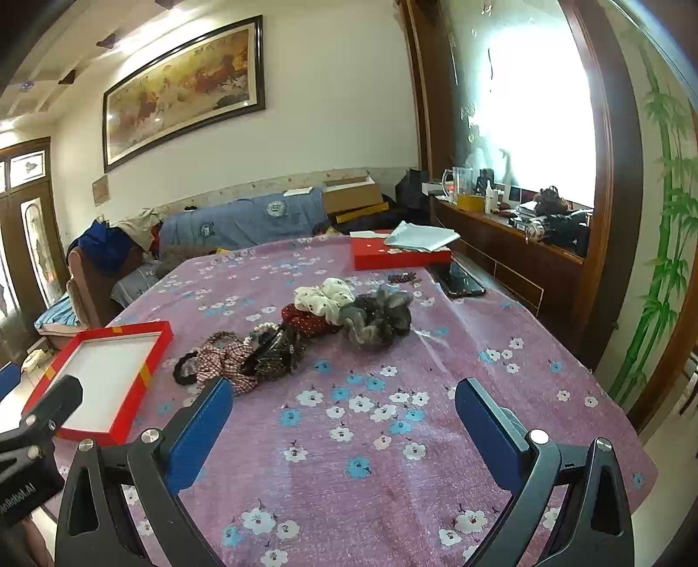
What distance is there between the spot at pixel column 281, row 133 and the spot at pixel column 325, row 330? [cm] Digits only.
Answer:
194.1
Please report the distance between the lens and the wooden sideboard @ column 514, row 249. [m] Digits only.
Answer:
0.589
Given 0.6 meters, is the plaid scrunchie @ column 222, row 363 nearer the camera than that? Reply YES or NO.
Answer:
YES.
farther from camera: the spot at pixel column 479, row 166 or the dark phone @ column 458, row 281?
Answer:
spot at pixel column 479, row 166
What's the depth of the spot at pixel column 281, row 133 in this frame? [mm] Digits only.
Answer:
1725
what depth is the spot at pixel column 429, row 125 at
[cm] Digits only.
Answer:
123.0
